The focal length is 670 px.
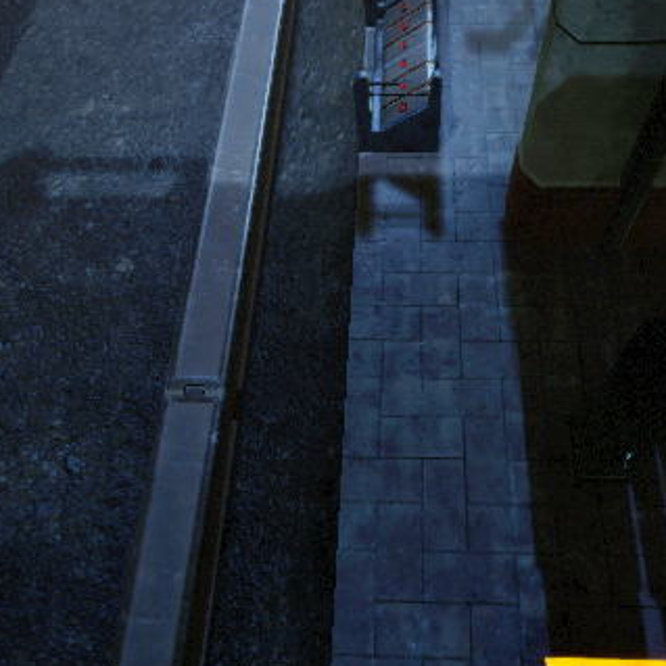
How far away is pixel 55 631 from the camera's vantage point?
745 centimetres

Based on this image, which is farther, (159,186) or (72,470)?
(159,186)

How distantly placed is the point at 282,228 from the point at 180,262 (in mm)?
1444

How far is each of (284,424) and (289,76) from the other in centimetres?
576

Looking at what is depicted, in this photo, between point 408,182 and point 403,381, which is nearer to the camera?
point 403,381

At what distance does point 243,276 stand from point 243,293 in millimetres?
202

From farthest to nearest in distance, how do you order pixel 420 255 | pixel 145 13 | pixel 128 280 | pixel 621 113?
1. pixel 145 13
2. pixel 128 280
3. pixel 420 255
4. pixel 621 113

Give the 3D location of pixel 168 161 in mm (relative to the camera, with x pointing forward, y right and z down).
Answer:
(9939, -2419, -2594)

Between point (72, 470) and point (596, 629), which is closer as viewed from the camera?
point (596, 629)

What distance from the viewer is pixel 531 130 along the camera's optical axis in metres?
6.01

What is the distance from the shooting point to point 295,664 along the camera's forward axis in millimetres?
6611

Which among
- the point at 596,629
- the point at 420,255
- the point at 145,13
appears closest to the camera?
the point at 596,629

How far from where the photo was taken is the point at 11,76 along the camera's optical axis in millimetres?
11014

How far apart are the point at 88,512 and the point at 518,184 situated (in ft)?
19.4

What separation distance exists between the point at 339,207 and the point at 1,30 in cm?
747

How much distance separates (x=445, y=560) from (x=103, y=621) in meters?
3.66

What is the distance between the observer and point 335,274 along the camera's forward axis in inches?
320

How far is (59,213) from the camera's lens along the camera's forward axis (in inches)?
382

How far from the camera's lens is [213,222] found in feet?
27.9

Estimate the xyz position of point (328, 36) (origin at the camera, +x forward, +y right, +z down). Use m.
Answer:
(10.38, -0.05, -4.83)

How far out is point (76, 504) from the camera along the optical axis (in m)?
7.97

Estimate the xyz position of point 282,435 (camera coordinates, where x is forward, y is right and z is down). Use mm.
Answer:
(7789, -529, 1104)

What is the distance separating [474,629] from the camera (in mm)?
5996
